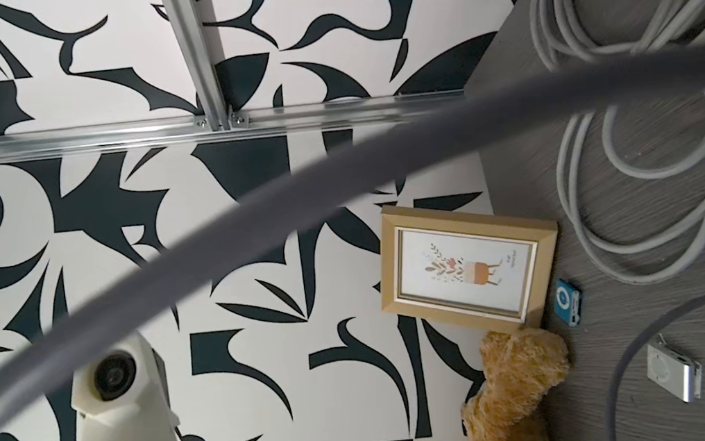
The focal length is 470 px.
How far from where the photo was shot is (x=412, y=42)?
0.657 meters

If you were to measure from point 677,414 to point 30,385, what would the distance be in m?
0.482

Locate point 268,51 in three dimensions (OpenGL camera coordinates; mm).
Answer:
(-118, 216, -620)

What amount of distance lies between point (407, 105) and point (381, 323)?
33.2cm

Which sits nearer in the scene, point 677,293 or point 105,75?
point 677,293

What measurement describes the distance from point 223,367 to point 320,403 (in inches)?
5.81

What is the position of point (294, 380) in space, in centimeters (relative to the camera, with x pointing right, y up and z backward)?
(-9.0, -21.5, -67.6)

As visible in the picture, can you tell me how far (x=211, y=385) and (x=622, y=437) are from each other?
0.489 m

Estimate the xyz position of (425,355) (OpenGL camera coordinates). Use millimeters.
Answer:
(100, -184, -712)

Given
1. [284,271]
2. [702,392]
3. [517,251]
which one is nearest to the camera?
[702,392]

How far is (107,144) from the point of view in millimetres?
716

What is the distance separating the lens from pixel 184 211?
0.717m

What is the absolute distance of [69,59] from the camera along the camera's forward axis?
0.559m

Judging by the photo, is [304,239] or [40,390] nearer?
[40,390]

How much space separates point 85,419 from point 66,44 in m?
0.507

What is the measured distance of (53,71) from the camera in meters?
0.571

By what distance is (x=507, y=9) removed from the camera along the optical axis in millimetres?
622

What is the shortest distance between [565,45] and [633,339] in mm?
264

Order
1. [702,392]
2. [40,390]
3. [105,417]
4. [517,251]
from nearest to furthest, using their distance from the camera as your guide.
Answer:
[40,390], [105,417], [702,392], [517,251]

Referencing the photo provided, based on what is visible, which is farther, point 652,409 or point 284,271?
point 284,271

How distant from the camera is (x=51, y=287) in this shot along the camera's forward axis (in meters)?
0.656

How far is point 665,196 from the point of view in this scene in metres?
0.399

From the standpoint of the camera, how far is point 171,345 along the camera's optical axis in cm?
66.2
